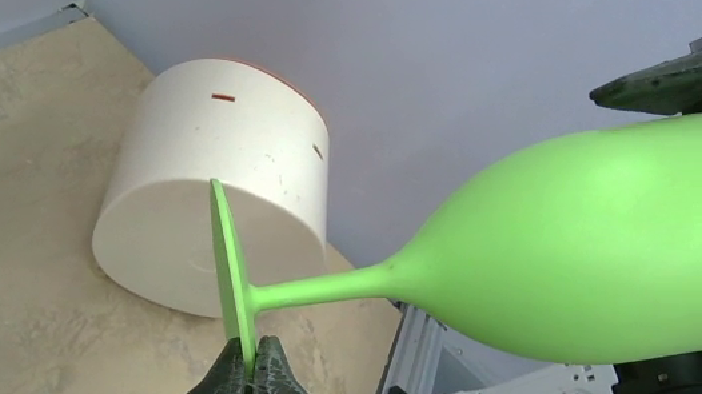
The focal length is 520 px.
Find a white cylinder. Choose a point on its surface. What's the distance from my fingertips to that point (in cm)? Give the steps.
Where the fingertips would meet: pixel (254, 347), depth ≈ 14.8 cm
White cylinder: pixel (215, 118), depth ≈ 48.1 cm
Ahead = object depth - fingertip depth = 48.1 - 14.8 = 33.3 cm
Right of the fingertips ≈ -5.4 cm
Down from the fingertips ≈ -15.6 cm
Straight-line distance = sqrt(ahead^2 + right^2 + down^2) = sqrt(33.3^2 + (-5.4)^2 + (-15.6)^2) = 37.2 cm
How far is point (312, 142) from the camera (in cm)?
54.3
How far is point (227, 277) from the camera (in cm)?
14.5
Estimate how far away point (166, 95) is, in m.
0.515
